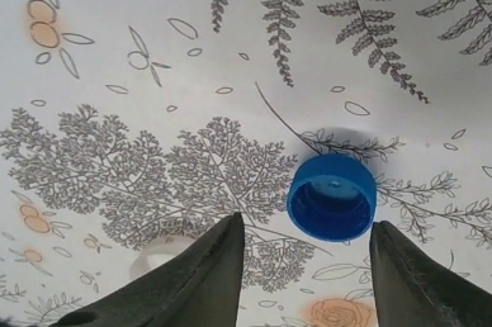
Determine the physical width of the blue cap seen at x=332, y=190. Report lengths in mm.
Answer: Probably around 30 mm.
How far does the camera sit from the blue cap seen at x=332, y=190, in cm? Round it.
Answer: Roughly 18 cm.
